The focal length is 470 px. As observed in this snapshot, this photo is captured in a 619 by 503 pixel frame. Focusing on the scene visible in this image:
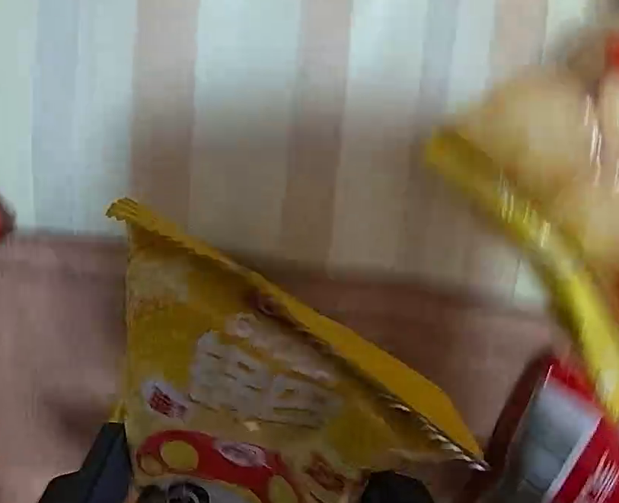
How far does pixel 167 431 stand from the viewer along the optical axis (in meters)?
0.088

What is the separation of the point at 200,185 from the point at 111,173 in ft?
0.119

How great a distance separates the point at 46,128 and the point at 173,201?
6.2cm

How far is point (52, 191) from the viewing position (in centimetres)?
17.2

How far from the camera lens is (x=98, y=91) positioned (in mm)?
158

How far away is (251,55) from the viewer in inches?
6.06

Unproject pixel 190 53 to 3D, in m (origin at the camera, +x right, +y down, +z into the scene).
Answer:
(-0.039, -0.071, 0.154)

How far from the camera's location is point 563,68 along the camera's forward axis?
15.0 centimetres

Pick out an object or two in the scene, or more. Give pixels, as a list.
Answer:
- yellow panda packet (251, 444)

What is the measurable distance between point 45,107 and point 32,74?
1.6 centimetres

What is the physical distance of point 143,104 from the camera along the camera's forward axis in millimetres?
159

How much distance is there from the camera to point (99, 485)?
74 mm

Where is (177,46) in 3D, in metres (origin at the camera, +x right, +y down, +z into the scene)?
(-0.044, -0.074, 0.153)

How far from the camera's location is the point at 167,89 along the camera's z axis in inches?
6.18
